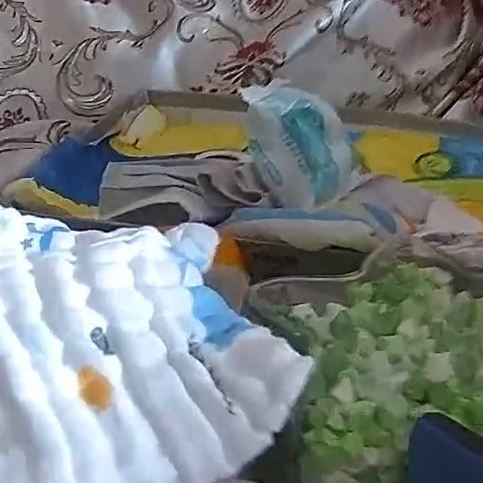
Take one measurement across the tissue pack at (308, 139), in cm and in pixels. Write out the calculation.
Physical size ~ 5.8 cm
Edges: (253, 161), (343, 126)
Size in pixels = sqrt((343 - 253)**2 + (161 - 126)**2) = 97 px
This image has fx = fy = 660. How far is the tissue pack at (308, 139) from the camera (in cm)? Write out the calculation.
Depth = focal length * physical size / size in pixels = 660 * 5.8 / 97 = 39.5 cm
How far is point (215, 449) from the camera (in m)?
0.211
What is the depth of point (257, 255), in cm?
34.5
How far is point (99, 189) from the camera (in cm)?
42.3
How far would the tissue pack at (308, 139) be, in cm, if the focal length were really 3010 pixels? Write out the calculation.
Depth = focal length * physical size / size in pixels = 3010 * 5.8 / 97 = 180.0 cm
